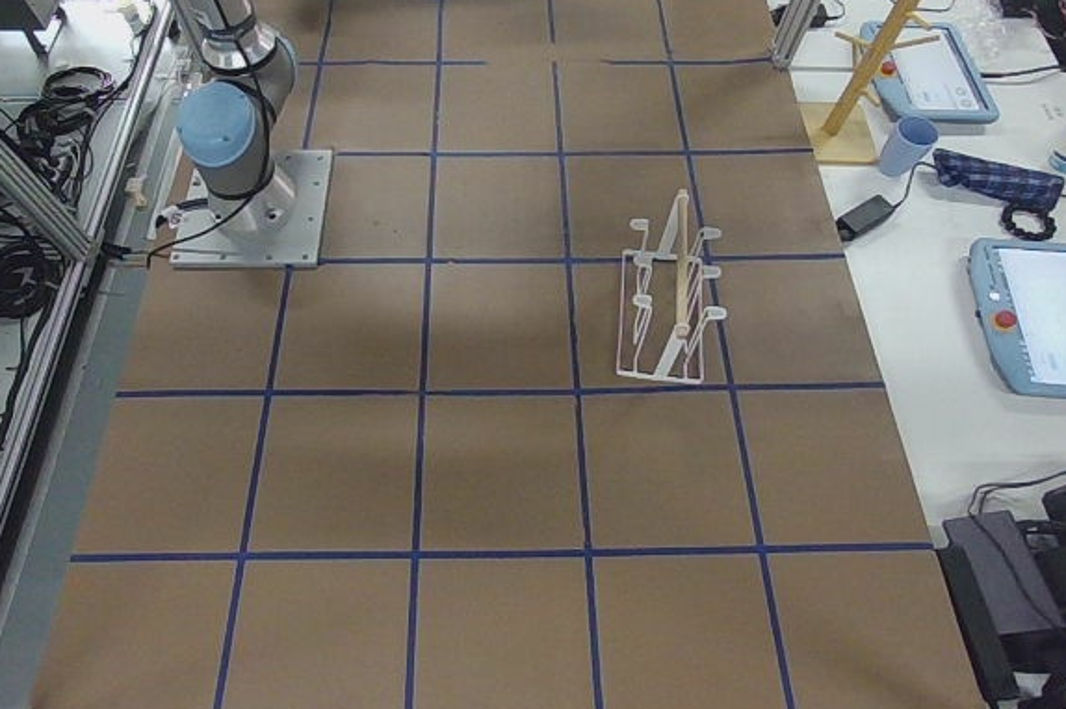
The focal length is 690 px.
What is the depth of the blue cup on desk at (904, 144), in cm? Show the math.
Opposite edges: (881, 168), (928, 121)
True span: about 12.1 cm
Apparent span = sqrt((928 - 881)^2 + (168 - 121)^2) = 66 px
Distance = focal length * true span / apparent span = 690 * 12.1 / 66 = 126.5 cm
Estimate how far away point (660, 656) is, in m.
0.88
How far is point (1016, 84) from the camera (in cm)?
148.8
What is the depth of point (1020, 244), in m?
1.24
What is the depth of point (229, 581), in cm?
93.0
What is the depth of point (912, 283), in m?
1.24
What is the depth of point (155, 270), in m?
1.18
